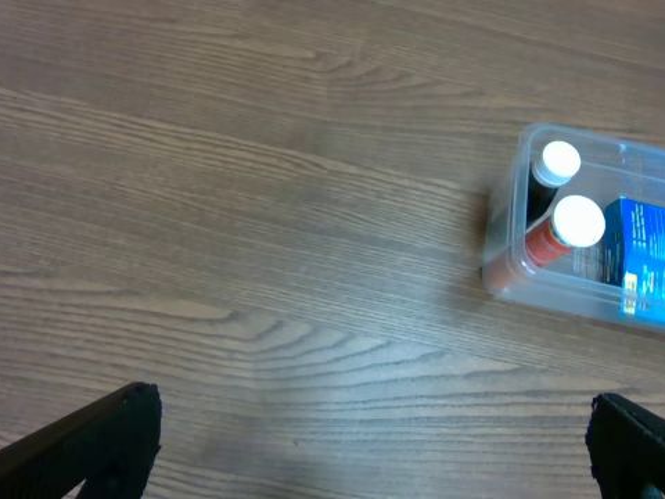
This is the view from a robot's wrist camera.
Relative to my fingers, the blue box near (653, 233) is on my right.
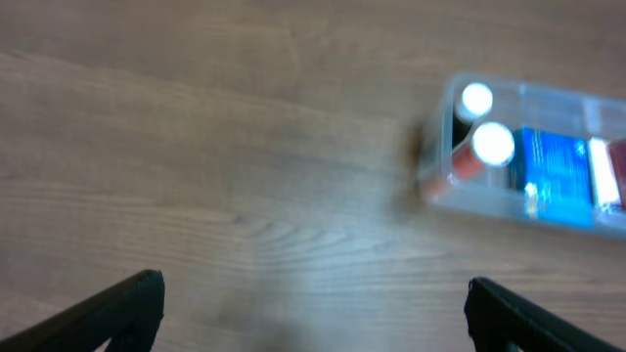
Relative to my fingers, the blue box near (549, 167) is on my right.
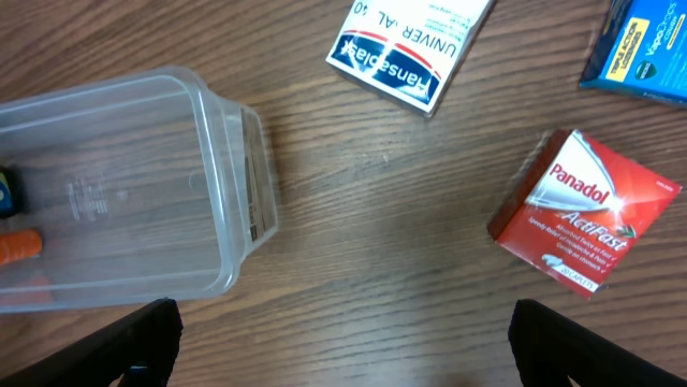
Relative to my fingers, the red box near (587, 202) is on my right.
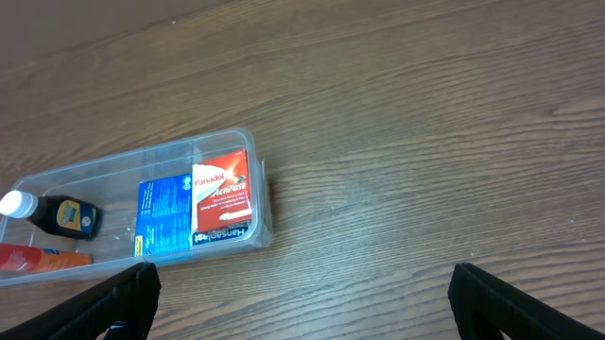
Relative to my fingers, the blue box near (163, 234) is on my left.
